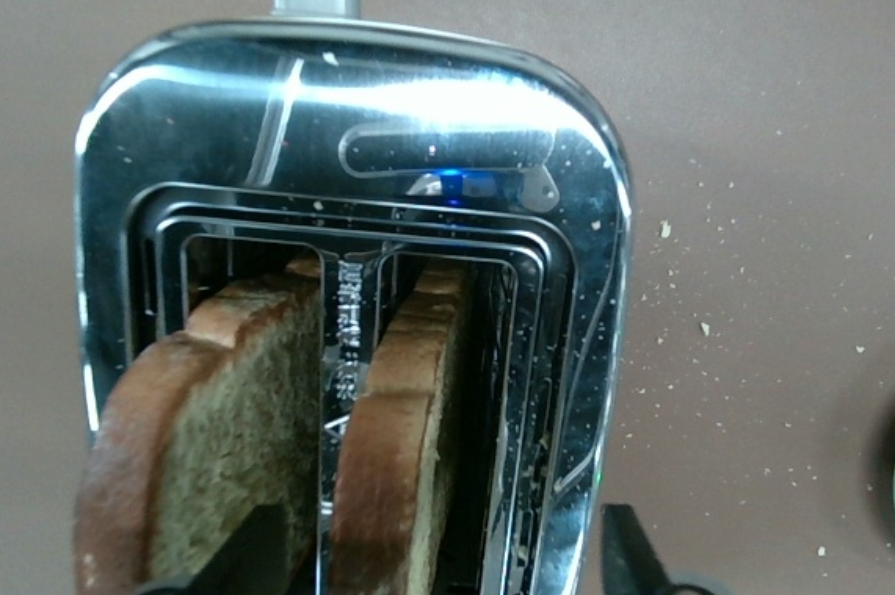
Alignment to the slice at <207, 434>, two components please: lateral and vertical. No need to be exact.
6 centimetres left, 3 centimetres up
